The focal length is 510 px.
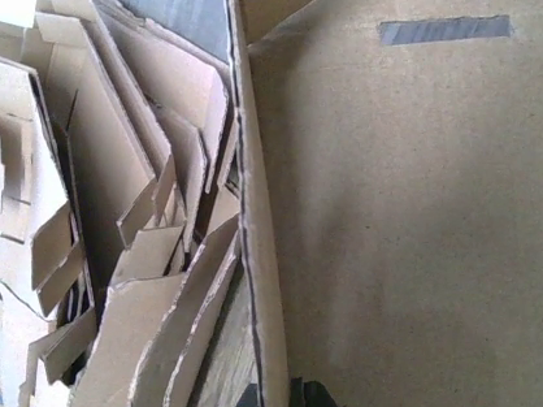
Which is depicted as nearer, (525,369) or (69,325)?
(525,369)

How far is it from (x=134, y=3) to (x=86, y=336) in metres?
0.284

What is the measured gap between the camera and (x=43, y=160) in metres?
0.377

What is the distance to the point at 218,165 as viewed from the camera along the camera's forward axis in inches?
11.13

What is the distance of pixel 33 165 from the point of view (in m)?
0.462

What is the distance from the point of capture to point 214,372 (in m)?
0.310

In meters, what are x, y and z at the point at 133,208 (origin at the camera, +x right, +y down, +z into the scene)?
(-0.080, 0.003, 0.297)

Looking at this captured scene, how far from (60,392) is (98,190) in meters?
0.179

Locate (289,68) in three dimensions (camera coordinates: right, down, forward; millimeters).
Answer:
(7, -52, 200)

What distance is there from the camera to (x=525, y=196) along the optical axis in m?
0.162

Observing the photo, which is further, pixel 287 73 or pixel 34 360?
pixel 34 360

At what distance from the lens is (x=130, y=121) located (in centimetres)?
35.8

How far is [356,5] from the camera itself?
19.9 centimetres

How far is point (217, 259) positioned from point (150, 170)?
0.102 metres

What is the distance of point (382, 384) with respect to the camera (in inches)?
6.16

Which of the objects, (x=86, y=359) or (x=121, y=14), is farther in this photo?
(x=121, y=14)

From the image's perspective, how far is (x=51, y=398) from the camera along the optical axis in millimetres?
287

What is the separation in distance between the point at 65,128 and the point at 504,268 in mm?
435

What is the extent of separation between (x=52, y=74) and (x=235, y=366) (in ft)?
1.079

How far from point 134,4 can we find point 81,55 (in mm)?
65

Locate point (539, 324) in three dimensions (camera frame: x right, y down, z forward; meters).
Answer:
(0.084, 0.038, 0.156)

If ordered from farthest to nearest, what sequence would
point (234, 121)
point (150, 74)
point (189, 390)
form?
point (150, 74) → point (189, 390) → point (234, 121)

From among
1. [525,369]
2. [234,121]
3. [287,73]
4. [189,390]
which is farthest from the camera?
[189,390]
